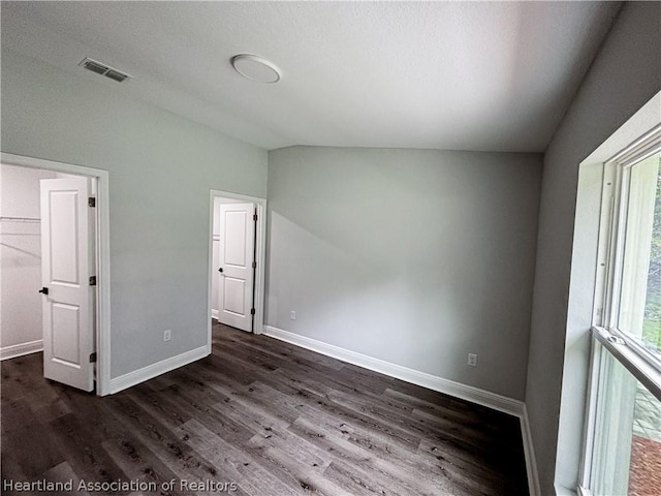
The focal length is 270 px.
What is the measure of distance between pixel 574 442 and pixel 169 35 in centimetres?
292

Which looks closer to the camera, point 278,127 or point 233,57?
point 233,57

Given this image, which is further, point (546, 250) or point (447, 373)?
point (447, 373)

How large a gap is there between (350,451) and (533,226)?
2.40 meters

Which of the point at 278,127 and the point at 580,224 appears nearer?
the point at 580,224

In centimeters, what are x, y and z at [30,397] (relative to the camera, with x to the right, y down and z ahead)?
(-263, 131, 238)

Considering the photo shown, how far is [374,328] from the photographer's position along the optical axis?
319 cm

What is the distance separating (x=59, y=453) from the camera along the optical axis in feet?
5.97

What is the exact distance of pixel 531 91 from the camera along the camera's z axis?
1478 mm

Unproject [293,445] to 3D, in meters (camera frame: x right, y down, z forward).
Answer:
(-0.27, 1.46, 2.00)

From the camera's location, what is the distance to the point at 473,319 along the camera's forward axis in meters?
2.67

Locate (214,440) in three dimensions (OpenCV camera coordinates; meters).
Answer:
(-0.86, 1.43, 2.01)

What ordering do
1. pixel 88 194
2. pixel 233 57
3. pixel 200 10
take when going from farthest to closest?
pixel 88 194 > pixel 233 57 > pixel 200 10

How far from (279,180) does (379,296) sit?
2.13 metres

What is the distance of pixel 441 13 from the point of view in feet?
3.57

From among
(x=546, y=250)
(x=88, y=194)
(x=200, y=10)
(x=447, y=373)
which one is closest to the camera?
(x=200, y=10)

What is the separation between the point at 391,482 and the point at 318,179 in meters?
3.06

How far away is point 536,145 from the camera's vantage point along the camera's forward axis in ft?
7.30

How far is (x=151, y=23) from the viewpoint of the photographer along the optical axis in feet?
4.55

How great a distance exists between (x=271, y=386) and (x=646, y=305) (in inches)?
109

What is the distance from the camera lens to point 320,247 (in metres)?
3.55

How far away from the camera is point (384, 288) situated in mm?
3115

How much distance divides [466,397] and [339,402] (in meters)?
1.28
